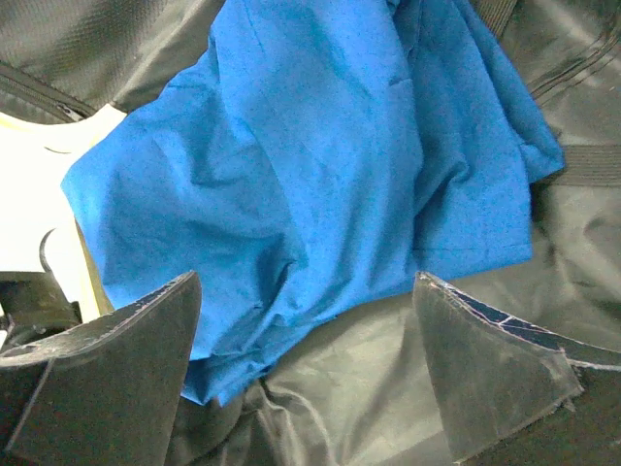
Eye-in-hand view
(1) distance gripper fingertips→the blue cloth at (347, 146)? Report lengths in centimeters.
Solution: 9.6 centimeters
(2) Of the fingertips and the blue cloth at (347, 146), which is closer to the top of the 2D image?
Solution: the blue cloth at (347, 146)
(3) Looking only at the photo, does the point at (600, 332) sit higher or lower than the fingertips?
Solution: lower
